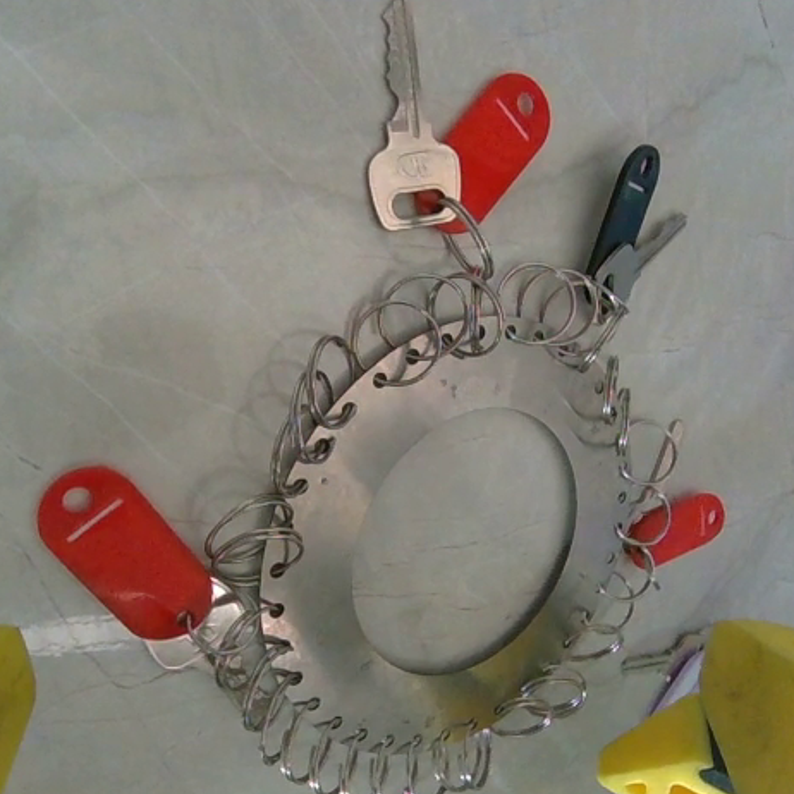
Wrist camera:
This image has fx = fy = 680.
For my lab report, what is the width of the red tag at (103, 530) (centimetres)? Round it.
2

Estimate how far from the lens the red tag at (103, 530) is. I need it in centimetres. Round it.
15

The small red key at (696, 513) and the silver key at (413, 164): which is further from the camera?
small red key

